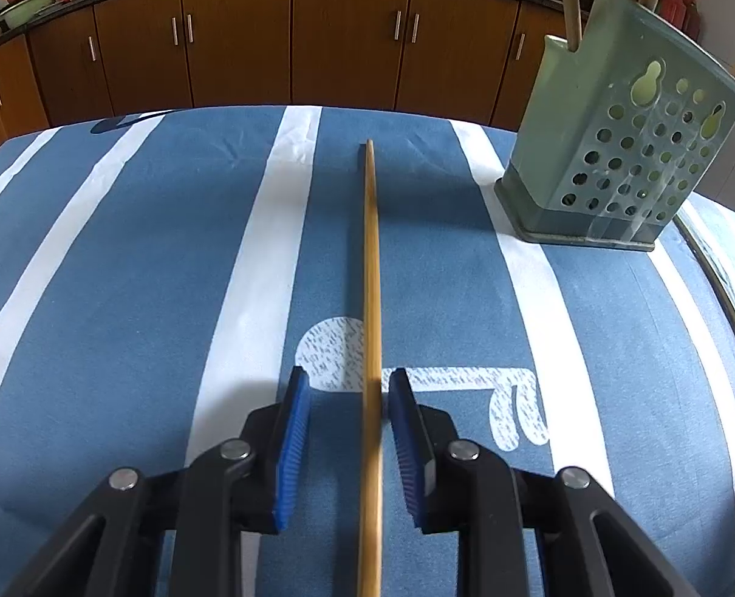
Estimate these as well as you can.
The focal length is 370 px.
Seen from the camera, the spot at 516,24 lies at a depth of 937 mm.
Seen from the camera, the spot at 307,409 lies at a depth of 116 mm.
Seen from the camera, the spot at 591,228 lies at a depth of 191 mm.
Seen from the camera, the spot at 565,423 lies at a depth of 128 mm.
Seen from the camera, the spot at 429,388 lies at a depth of 133 mm.
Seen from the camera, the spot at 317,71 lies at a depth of 1101 mm.
